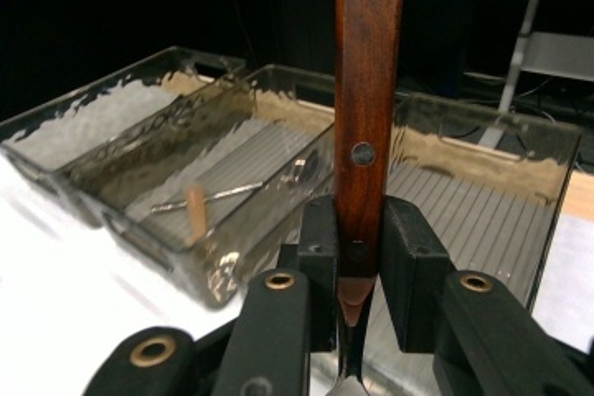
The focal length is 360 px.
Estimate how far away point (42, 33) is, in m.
0.840
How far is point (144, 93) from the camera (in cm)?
51.5
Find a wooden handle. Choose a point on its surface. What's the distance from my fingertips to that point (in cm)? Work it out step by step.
Where the fingertips would meet: pixel (349, 225), depth ≈ 11.2 cm
Wooden handle: pixel (367, 17), depth ≈ 7.6 cm
Forward = object depth - fingertip depth = 7.6 - 11.2 = -3.6 cm
Right of the fingertips ≈ 0.1 cm
Down from the fingertips ≈ -4.7 cm
Straight-line distance = √(forward² + right² + down²) = √((-3.6)² + 0.1² + (-4.7)²) = 5.9 cm
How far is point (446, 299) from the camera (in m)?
0.069
